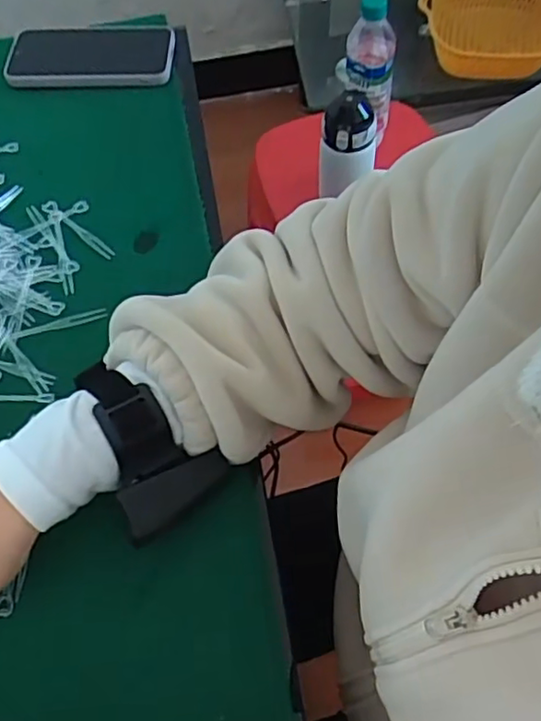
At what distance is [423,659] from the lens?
290 millimetres

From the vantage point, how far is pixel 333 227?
0.38 m

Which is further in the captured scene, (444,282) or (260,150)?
(260,150)

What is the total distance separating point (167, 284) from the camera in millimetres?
496

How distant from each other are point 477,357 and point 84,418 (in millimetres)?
216

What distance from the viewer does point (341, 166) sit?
0.81 m

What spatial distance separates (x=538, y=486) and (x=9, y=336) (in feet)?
1.23

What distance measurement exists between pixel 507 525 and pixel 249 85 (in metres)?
1.58

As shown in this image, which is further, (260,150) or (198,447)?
(260,150)

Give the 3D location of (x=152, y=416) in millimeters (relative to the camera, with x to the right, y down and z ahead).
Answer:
(-69, 33, 370)

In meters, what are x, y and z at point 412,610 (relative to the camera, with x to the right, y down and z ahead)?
(0.067, 0.117, 0.294)

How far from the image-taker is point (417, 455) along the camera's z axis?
0.969 ft

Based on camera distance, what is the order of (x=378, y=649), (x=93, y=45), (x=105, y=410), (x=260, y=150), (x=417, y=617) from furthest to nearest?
(x=260, y=150), (x=93, y=45), (x=105, y=410), (x=378, y=649), (x=417, y=617)

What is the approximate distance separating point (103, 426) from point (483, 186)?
23.7cm

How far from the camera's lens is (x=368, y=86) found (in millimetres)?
833

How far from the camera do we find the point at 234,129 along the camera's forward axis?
1.53 m

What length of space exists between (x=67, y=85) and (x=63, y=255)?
0.20 metres

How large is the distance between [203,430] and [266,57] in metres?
1.43

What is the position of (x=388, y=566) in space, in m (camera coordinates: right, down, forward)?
(0.059, 0.103, 0.313)

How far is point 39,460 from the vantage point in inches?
13.64

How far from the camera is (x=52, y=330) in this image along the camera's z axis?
0.47 meters

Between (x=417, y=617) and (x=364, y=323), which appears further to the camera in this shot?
(x=364, y=323)

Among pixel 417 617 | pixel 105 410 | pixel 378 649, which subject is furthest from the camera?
pixel 105 410
